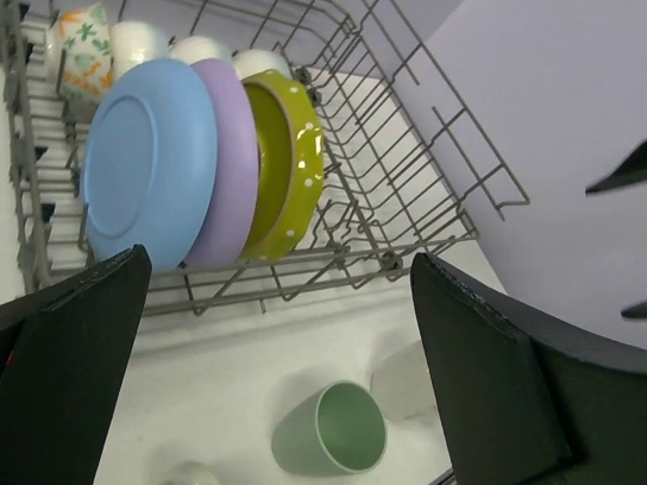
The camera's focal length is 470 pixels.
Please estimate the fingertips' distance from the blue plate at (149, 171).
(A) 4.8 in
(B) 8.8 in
(B) 8.8 in
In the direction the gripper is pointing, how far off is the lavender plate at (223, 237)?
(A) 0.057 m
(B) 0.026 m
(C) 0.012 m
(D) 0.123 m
(D) 0.123 m
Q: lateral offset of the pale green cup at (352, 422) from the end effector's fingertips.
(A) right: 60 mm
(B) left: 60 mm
(A) right: 60 mm
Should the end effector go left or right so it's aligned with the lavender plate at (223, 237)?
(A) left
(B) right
(A) left
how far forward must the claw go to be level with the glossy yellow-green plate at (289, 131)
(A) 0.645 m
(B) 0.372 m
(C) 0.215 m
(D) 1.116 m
(C) 0.215 m
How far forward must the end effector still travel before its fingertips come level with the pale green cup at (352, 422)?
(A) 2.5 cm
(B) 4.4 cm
(B) 4.4 cm
